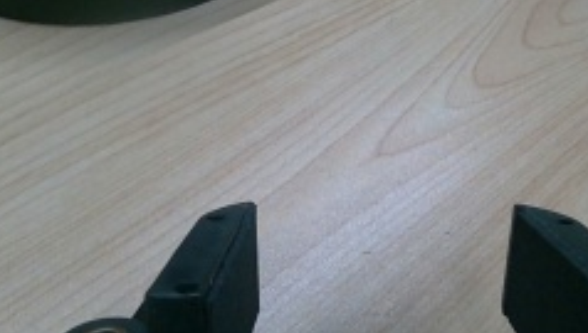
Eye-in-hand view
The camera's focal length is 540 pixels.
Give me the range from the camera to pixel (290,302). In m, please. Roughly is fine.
It's about 0.13 m away.
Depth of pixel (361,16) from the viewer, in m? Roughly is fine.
About 0.20 m.
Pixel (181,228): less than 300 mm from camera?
Yes
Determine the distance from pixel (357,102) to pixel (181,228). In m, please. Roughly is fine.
Just about 0.07 m.
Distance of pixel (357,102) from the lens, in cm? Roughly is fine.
Somewhere near 17 cm.
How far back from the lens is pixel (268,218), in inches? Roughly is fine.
6 in from the camera.
